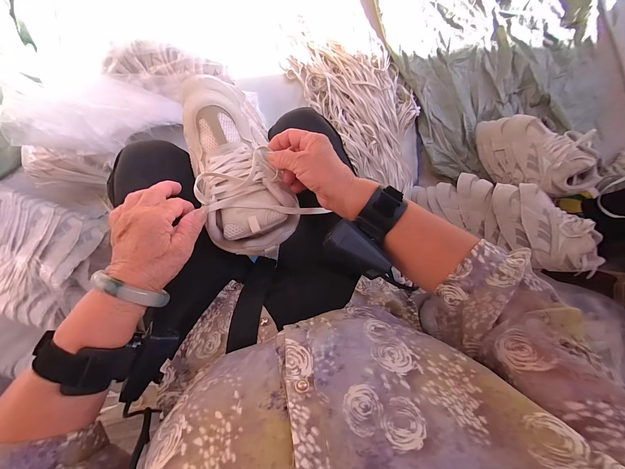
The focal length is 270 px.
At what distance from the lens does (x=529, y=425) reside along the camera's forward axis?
16.0cm

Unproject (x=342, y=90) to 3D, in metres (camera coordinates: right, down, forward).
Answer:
(0.088, -0.426, 0.788)

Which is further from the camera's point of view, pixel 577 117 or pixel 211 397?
pixel 577 117

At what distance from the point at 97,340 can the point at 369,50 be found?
992 millimetres

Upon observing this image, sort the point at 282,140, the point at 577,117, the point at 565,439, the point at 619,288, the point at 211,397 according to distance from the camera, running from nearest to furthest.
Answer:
the point at 565,439 → the point at 211,397 → the point at 282,140 → the point at 619,288 → the point at 577,117

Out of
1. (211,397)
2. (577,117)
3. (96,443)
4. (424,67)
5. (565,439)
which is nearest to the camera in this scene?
(565,439)

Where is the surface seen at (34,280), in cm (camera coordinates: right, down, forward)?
(-57.9, 9.5, 55.4)

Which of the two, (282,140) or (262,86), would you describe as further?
(262,86)

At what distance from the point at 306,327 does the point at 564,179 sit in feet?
2.77

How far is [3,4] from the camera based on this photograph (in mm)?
695

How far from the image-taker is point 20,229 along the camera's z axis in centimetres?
58.9

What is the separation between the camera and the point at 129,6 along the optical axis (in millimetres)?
770

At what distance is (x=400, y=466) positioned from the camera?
0.15 metres

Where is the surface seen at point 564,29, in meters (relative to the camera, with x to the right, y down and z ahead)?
(0.913, -0.742, 0.962)

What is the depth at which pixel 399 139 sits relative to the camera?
2.759 ft

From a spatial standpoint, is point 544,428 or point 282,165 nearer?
point 544,428

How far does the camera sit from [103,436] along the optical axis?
0.24 meters

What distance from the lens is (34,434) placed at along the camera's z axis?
191 millimetres

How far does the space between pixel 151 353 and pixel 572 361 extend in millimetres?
351

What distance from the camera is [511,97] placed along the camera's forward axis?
916 millimetres

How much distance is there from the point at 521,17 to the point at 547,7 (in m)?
0.12

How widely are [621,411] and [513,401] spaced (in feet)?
0.20

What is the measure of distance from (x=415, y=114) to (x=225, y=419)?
2.929ft
